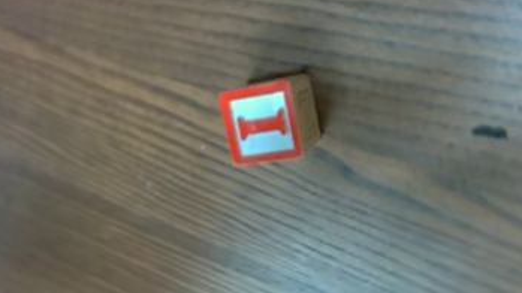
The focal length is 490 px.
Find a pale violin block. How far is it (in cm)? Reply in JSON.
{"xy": [271, 120], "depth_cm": 18.5}
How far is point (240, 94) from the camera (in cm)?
18.5
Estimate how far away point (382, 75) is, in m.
0.198
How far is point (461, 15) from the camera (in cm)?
18.3
